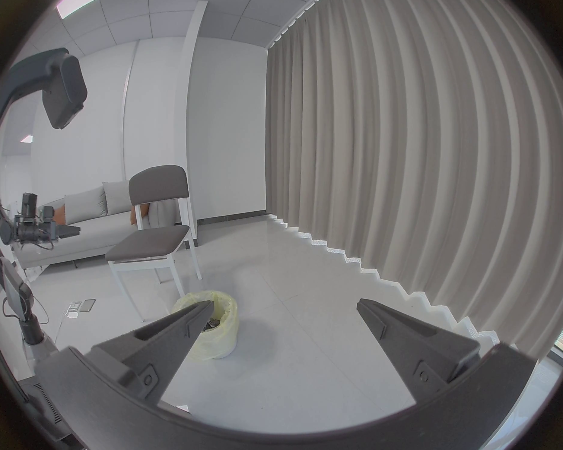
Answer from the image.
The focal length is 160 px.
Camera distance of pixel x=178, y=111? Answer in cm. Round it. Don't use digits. one hundred nine centimetres
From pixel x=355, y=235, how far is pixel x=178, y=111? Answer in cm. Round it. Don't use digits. one hundred ninety-four centimetres
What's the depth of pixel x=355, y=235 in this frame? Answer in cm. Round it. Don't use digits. one hundred twenty-one centimetres
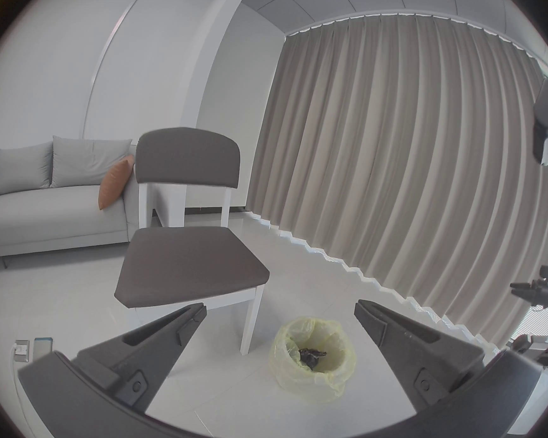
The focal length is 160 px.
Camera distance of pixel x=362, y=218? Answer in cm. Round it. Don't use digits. one hundred thirty-eight centimetres
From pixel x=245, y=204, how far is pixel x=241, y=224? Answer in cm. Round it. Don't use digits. fifty-six centimetres
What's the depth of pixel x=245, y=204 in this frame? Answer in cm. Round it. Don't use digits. two hundred fifty centimetres
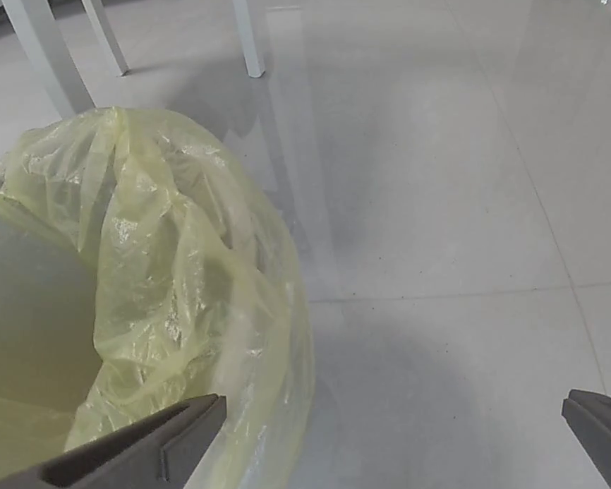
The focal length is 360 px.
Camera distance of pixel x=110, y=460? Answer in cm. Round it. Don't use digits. six centimetres
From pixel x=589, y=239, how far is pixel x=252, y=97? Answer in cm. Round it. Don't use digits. fifty-seven centimetres
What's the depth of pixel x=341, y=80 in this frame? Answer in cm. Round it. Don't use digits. sixty-two centimetres
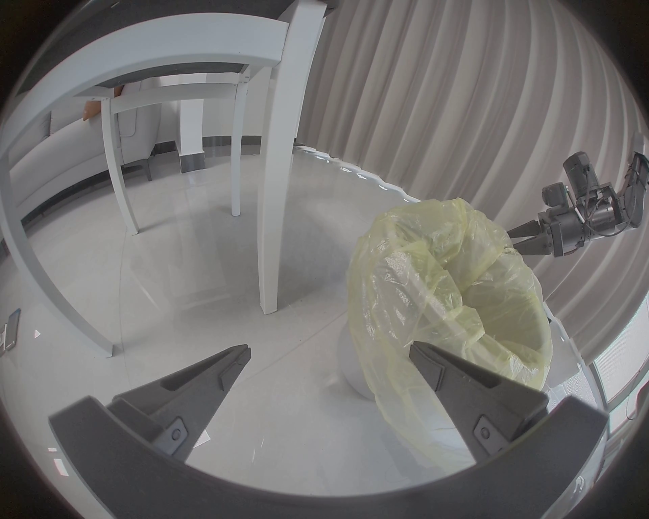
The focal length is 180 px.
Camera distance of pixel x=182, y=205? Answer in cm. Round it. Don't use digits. fifty centimetres
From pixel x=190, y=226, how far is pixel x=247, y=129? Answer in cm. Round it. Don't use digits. one hundred fifty-four centimetres
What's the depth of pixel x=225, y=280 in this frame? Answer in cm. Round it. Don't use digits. thirty-four centimetres
